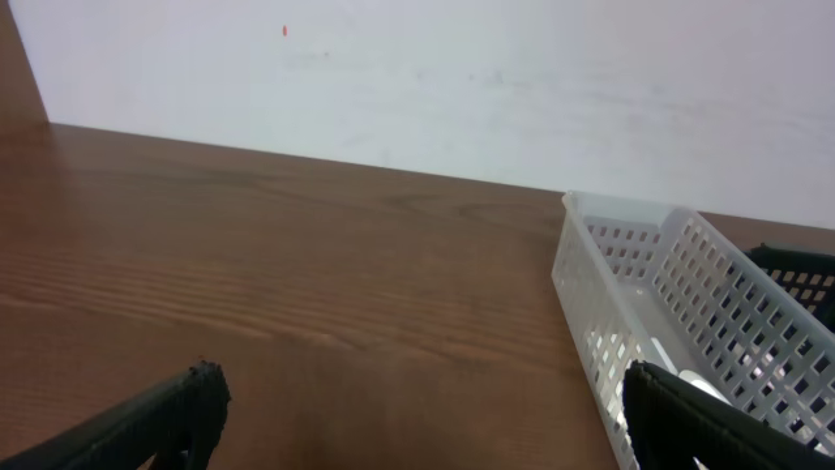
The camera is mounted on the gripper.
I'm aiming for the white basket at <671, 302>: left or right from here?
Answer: right
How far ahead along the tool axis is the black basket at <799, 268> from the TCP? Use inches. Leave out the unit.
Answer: 9.4
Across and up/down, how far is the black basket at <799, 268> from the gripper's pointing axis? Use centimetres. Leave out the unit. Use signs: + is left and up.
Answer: -32.2, -11.0
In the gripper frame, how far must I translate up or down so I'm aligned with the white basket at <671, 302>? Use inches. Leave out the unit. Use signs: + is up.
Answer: -6.3
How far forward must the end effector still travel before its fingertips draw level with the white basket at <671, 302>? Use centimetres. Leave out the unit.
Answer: 26.0
